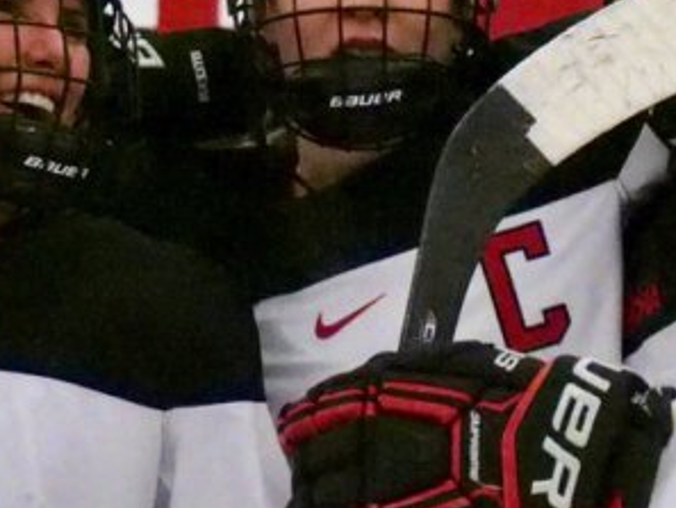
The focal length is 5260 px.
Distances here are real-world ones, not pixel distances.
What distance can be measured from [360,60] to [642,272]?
326mm

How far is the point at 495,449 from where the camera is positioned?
10.5 ft

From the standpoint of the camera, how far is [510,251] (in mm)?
4680

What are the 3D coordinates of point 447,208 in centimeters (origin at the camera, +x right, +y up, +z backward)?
(7, 3, -342)

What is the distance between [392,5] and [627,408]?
4.83 ft

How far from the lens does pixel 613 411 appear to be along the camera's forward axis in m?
3.22

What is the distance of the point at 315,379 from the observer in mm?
4734

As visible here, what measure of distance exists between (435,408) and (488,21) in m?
1.71

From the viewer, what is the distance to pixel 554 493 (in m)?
3.19

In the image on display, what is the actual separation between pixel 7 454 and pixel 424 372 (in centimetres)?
124

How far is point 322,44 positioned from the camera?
473cm

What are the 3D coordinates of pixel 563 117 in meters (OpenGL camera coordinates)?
(0.14, 0.09, -3.37)

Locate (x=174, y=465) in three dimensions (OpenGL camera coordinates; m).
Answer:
(-0.14, -0.19, -4.61)

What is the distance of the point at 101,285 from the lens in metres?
4.62

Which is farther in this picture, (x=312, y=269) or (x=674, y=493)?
(x=312, y=269)

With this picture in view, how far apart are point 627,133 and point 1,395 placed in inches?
26.3

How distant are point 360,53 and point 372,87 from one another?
0.22ft

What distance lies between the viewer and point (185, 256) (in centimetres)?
474

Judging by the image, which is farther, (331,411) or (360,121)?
(360,121)

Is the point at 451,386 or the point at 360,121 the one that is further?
the point at 360,121

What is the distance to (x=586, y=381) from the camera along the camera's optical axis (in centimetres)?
325
